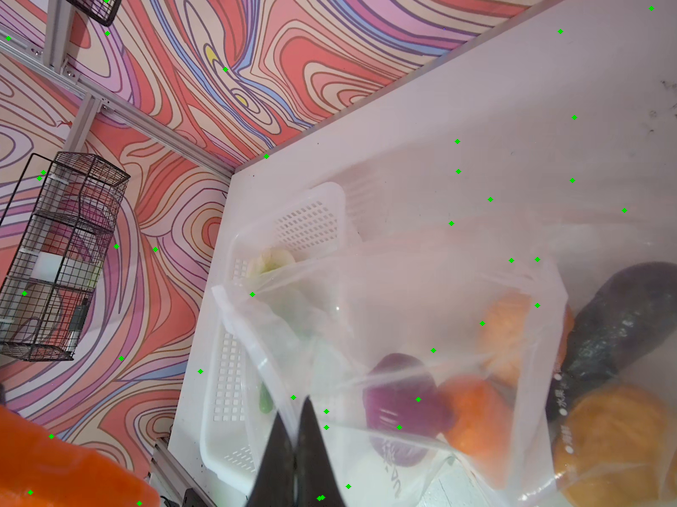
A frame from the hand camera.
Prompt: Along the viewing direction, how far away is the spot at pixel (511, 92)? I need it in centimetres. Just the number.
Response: 39.1

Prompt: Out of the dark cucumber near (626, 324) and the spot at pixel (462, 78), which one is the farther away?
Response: spot at pixel (462, 78)

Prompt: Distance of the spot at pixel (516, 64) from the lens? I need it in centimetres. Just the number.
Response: 39.7

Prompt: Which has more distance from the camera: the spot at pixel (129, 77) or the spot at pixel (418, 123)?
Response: spot at pixel (129, 77)

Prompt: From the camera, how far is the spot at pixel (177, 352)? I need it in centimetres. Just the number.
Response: 72.1

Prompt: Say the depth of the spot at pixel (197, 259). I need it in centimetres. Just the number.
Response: 78.6

